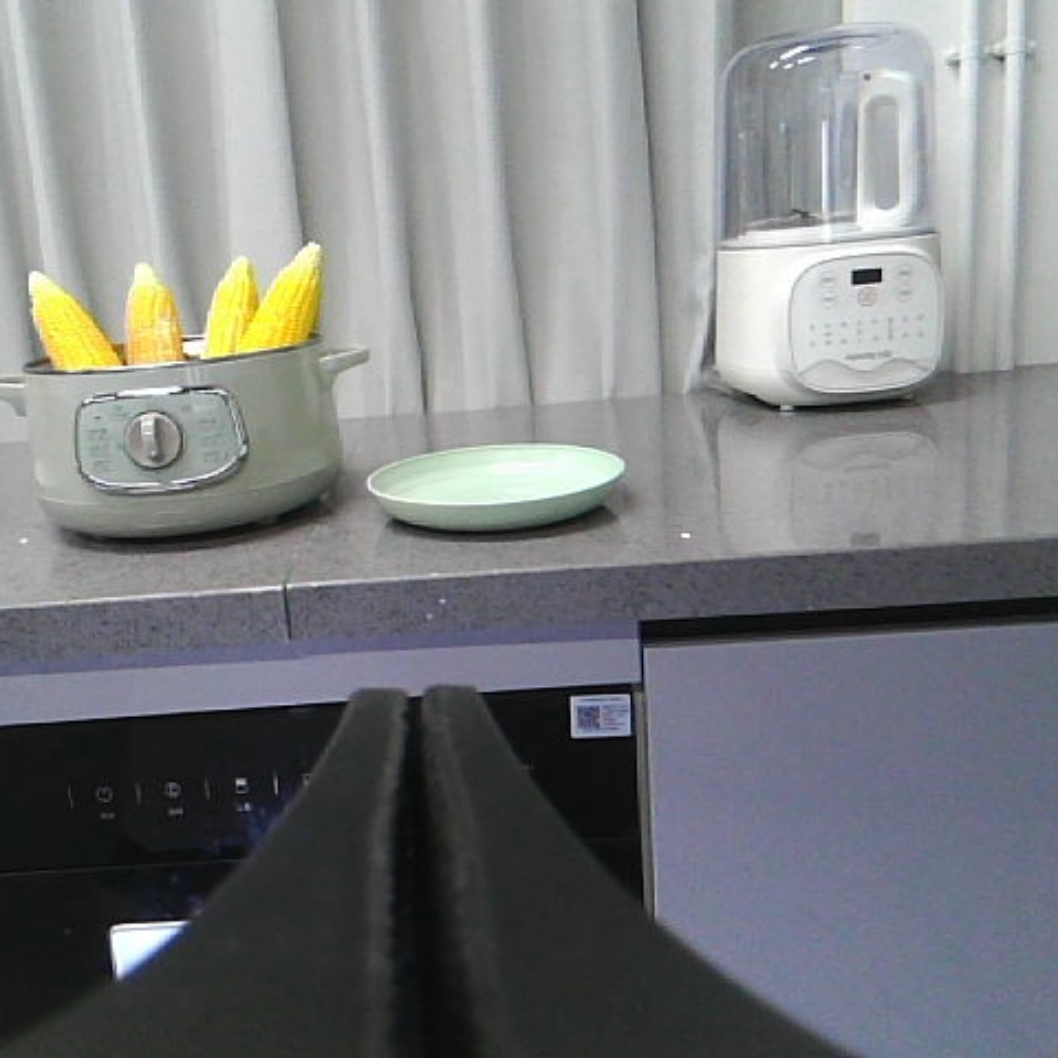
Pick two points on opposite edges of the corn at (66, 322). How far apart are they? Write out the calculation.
Real size ≈ 4.3 cm
Endpoints: (40, 338), (86, 311)
Size in pixels = √((86 − 40)² + (338 − 311)²) = 53 px
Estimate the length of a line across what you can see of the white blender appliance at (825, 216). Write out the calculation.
Real size ≈ 22.6 cm
Endpoints: (719, 216), (931, 216)
Size in pixels = 931 − 719 = 212 px
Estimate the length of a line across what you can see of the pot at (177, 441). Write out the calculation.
Real size ≈ 23.6 cm
Endpoints: (30, 454), (338, 429)
Size in pixels = √((338 − 30)² + (454 − 429)²) = 309 px
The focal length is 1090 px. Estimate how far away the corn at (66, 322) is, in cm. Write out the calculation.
Depth = focal length × real size ÷ size in pixels = 1090 × 4.3 ÷ 53 = 88.4 cm
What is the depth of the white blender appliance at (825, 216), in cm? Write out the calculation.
Depth = focal length × real size ÷ size in pixels = 1090 × 22.6 ÷ 212 = 116.2 cm
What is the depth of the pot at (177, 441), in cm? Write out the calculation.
Depth = focal length × real size ÷ size in pixels = 1090 × 23.6 ÷ 309 = 83.2 cm
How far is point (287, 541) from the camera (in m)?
0.814
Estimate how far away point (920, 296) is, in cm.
108.1
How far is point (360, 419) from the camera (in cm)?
132.1
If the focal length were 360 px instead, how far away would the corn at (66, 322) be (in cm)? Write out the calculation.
Depth = focal length × real size ÷ size in pixels = 360 × 4.3 ÷ 53 = 29.2 cm
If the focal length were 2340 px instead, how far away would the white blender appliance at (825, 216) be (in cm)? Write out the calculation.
Depth = focal length × real size ÷ size in pixels = 2340 × 22.6 ÷ 212 = 249.5 cm
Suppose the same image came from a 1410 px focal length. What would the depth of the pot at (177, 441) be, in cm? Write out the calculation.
Depth = focal length × real size ÷ size in pixels = 1410 × 23.6 ÷ 309 = 107.7 cm
